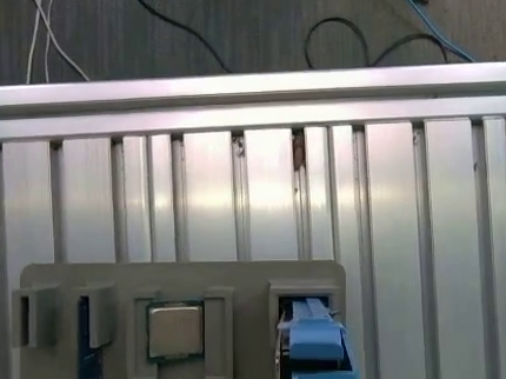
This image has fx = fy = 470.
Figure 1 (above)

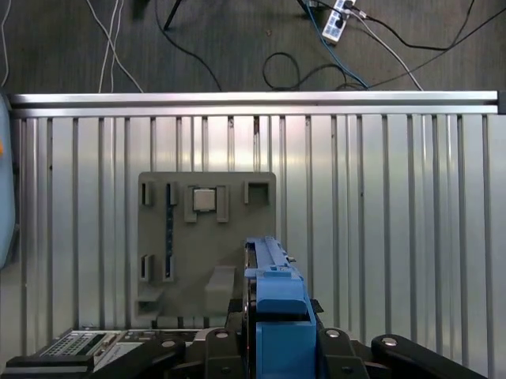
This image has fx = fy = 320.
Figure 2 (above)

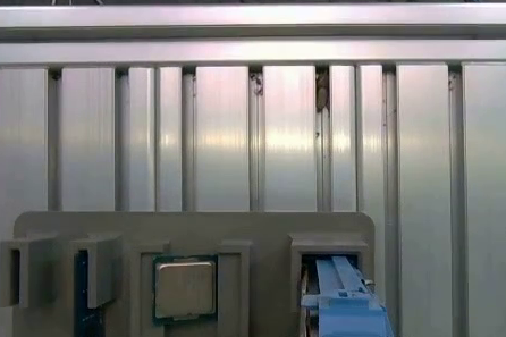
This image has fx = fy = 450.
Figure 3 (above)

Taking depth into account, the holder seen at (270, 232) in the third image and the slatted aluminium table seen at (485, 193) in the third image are 0.130 meters apart.
